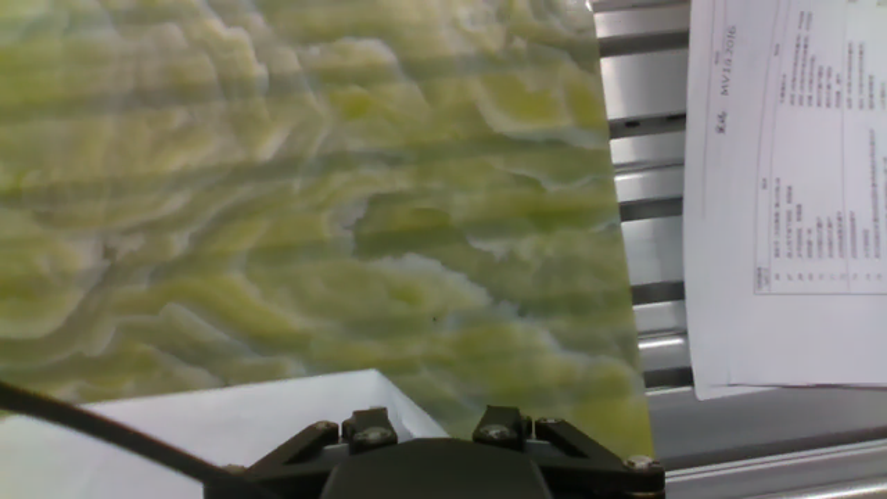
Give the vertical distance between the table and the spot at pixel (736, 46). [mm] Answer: 24 mm.
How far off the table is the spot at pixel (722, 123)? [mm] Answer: 16 mm.
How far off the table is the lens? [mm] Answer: 284 mm.
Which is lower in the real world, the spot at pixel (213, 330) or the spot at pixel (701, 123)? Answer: The spot at pixel (213, 330).
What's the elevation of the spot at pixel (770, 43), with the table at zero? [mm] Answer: 16 mm.
